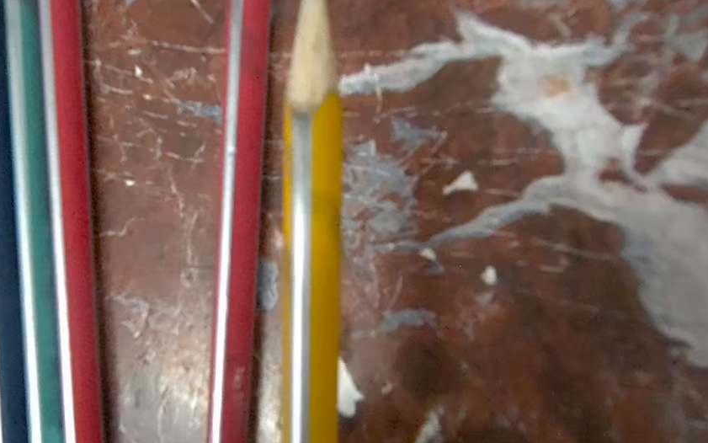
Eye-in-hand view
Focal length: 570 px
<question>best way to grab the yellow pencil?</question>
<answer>Grip it lightly across the yellow barrel and keep clear of the red one just to its left.</answer>
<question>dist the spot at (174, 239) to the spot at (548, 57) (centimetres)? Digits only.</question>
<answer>6.9</answer>
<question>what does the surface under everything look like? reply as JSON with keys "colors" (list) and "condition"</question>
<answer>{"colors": ["reddish brown", "white", "grey"], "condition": "scratched and worn"}</answer>
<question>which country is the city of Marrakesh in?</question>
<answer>Morocco</answer>
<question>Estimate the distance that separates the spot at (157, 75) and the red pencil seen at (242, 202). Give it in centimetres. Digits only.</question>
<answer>2.8</answer>
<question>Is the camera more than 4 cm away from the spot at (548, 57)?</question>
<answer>Yep</answer>
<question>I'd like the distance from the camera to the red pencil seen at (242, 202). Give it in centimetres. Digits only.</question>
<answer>9.4</answer>
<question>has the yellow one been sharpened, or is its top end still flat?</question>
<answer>It's been sharpened, with bare wood tapering toward the top of the photo.</answer>
